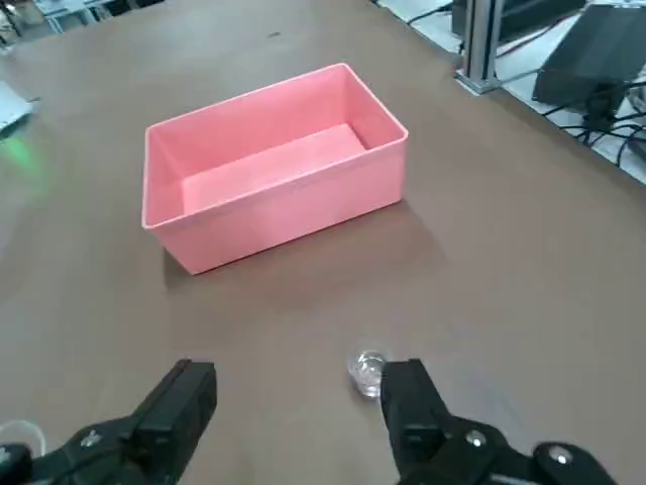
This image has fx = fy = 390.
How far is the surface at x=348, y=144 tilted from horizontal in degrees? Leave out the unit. 1
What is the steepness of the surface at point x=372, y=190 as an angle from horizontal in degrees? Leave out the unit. 84
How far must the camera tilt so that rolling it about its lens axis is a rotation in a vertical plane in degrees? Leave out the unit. 47
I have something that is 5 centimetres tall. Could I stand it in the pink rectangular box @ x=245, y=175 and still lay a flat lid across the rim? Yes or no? Yes.
